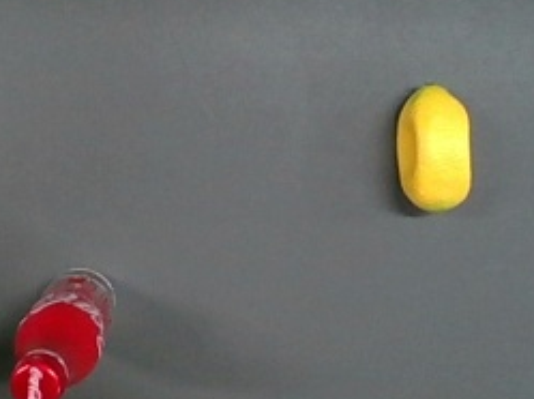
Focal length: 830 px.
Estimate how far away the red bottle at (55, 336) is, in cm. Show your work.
Actual span ≈ 4.9 cm
Endpoints: (28, 315), (94, 366)
Span in the image = √((94 − 28)² + (366 − 315)²) = 83 px
Depth = focal length × actual span / span in the image = 830 × 4.9 / 83 = 49.0 cm
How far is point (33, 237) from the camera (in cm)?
60.3
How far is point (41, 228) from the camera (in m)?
0.60
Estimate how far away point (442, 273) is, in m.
0.60
